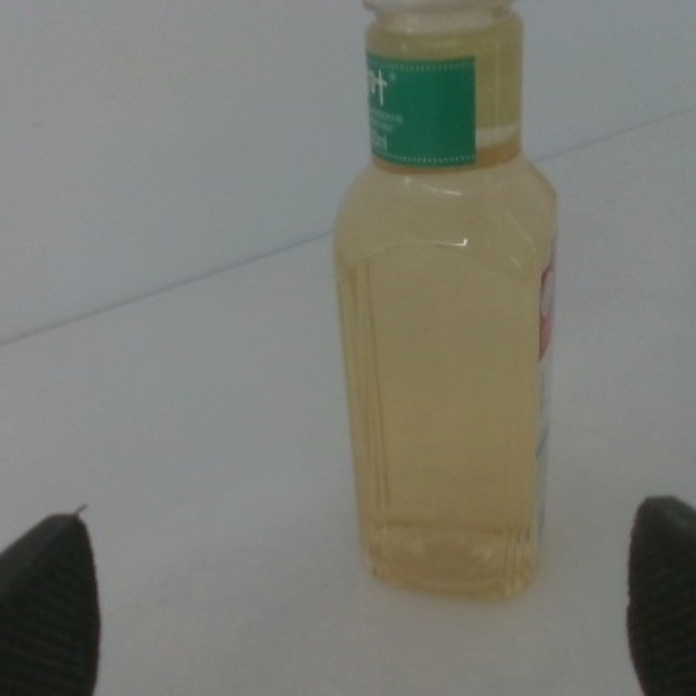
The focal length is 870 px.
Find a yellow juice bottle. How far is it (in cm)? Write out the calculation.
Position in the image: (443, 225)
Edge pixels: (339, 299), (551, 299)
Span in the image = 551 - 339 = 212 px
Actual span ≈ 6.0 cm
Distance = focal length * actual span / span in the image = 870 * 6.0 / 212 = 24.6 cm
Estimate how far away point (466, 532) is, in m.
0.276
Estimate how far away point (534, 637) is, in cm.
28.1
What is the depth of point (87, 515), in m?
0.350
